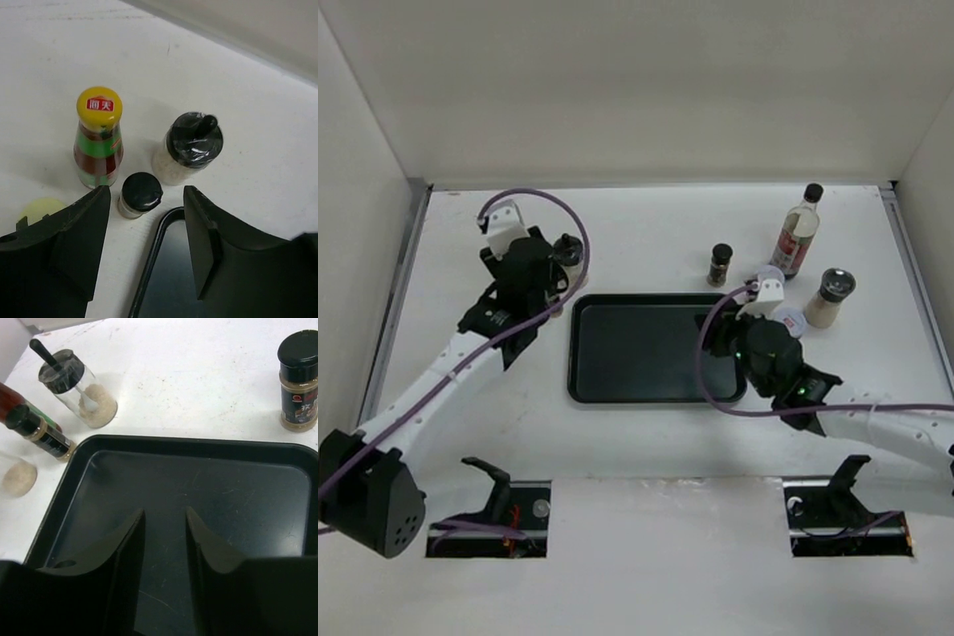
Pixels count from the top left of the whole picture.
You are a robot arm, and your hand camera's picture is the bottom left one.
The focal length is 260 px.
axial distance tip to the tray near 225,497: 0.097 m.
